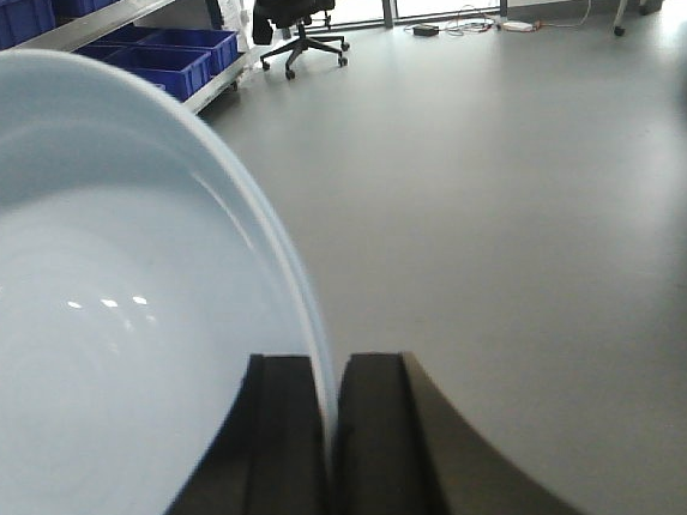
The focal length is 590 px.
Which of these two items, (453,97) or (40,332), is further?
(453,97)

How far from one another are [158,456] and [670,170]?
228.0 centimetres

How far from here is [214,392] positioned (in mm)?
155

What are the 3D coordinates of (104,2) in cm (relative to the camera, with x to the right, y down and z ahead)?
(-95.5, -102.2, 235.8)

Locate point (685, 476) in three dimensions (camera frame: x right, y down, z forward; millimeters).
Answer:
(632, 405, 1151)

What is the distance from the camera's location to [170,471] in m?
0.172

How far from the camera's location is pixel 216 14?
3596 millimetres

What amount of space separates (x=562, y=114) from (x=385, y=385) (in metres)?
2.792

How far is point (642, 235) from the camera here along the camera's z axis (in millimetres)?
1806

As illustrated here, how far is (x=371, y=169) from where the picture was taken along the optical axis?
2494mm

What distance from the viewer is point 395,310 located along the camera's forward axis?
1.687 metres

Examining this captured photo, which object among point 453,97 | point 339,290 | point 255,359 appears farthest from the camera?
point 453,97

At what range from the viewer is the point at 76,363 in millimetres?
170

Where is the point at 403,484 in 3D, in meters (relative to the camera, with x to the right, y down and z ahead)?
(0.008, 0.032, 0.086)

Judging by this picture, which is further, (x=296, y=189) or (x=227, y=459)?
(x=296, y=189)

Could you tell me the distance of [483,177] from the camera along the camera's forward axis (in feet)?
7.453

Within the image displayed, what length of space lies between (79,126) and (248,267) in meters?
0.070

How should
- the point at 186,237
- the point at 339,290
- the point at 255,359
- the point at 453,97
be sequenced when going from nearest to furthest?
the point at 255,359 < the point at 186,237 < the point at 339,290 < the point at 453,97

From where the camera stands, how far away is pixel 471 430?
0.300 ft

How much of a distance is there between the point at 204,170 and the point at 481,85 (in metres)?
3.201

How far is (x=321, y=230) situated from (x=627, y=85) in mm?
1684

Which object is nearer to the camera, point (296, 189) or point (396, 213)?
point (396, 213)

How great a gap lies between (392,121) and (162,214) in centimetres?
284.1
